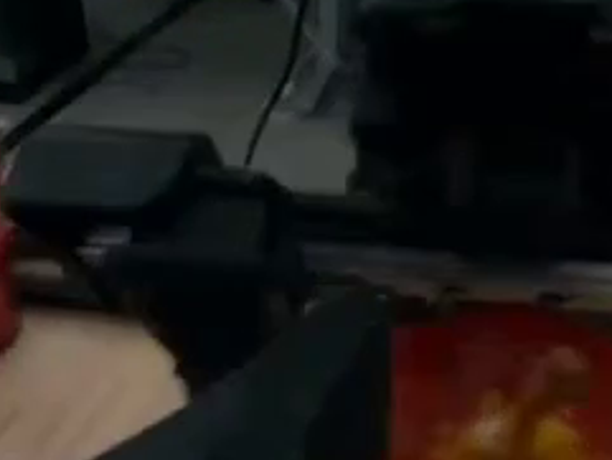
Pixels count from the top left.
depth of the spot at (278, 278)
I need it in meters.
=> 0.145 meters
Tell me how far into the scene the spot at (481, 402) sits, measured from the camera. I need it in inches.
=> 5.0 inches
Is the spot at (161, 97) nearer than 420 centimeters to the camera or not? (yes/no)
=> Yes
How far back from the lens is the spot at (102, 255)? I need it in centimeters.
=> 15.5 centimeters
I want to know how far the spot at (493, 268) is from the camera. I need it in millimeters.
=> 152 millimeters
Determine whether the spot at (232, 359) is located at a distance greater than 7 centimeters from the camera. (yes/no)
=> Yes
